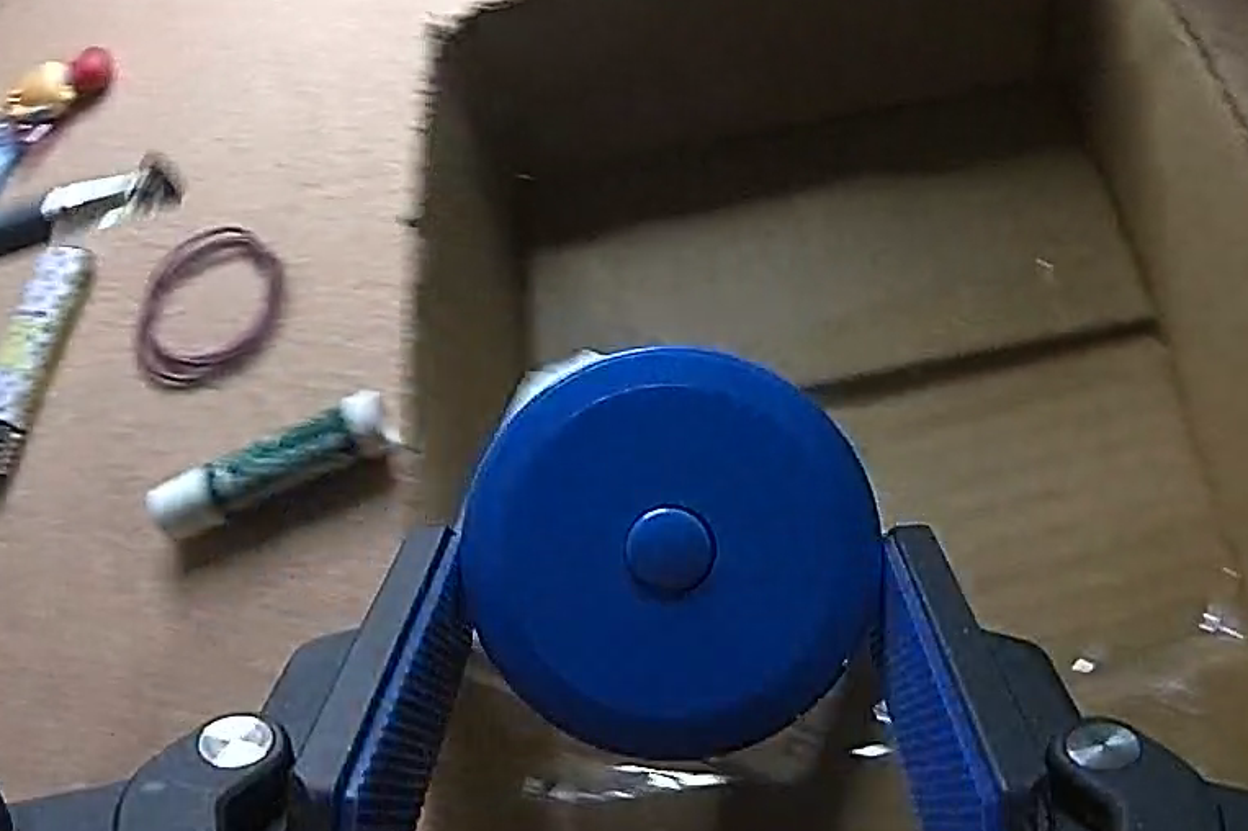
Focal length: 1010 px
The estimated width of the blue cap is 0.049 m.
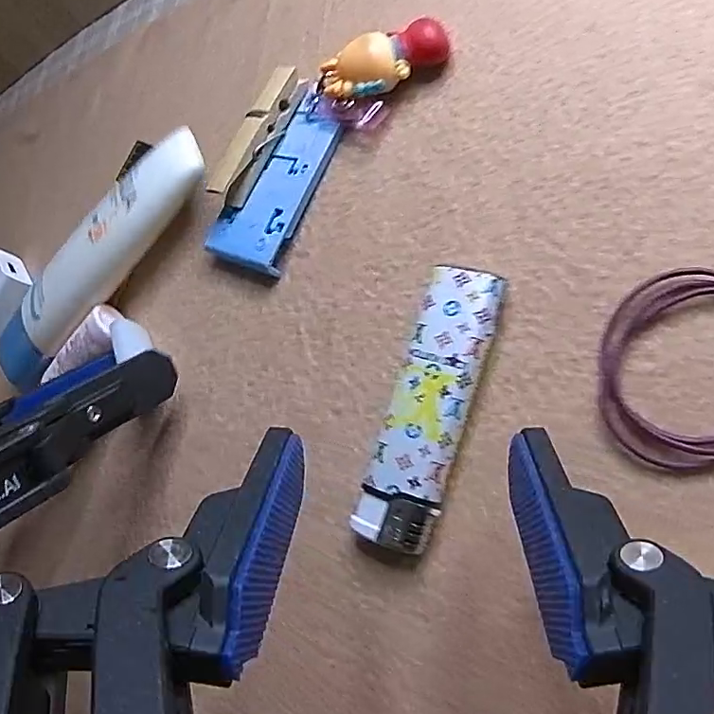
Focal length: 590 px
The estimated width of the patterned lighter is 0.022 m.
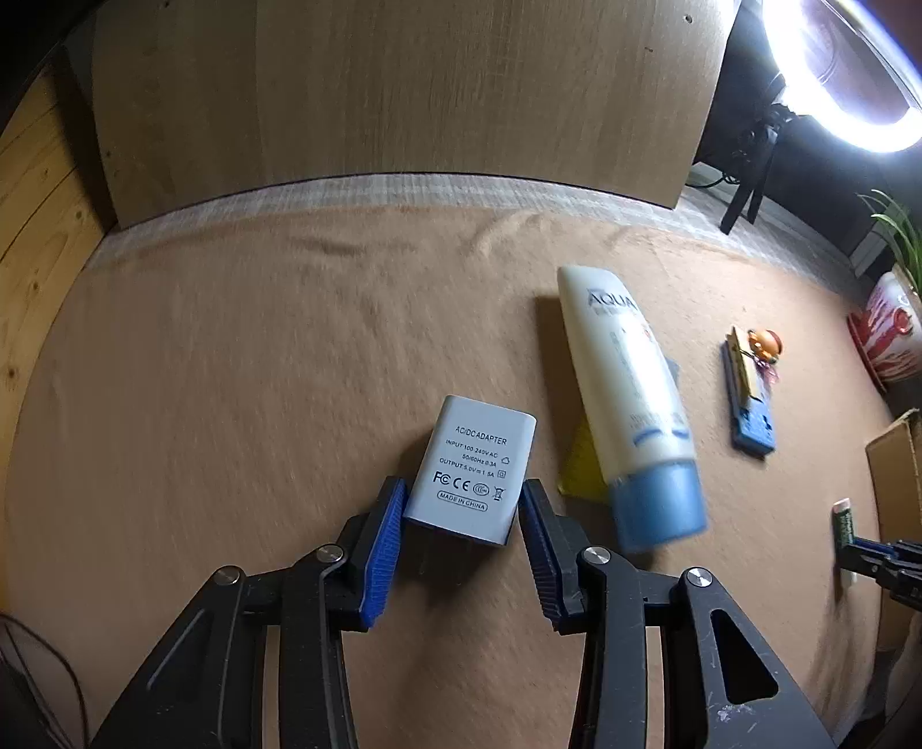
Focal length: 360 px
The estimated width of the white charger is 0.033 m.
